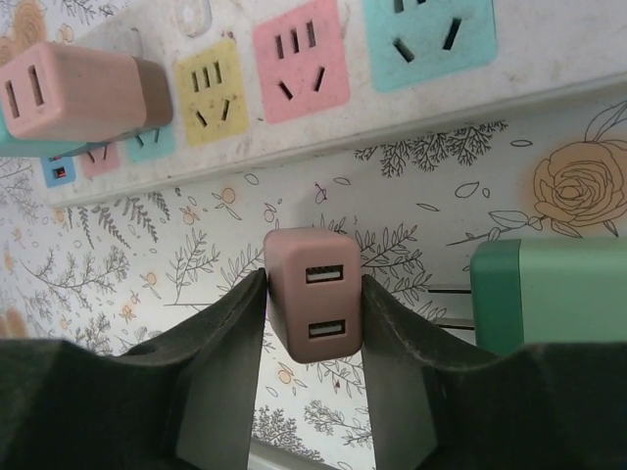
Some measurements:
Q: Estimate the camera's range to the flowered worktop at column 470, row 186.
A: 13.5 cm
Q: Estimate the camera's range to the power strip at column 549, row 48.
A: 9.1 cm
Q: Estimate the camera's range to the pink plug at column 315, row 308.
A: 12.3 cm
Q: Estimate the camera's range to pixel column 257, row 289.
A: 12.7 cm
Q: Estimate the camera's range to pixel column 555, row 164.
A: 12.0 cm
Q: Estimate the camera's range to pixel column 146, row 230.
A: 23.5 cm
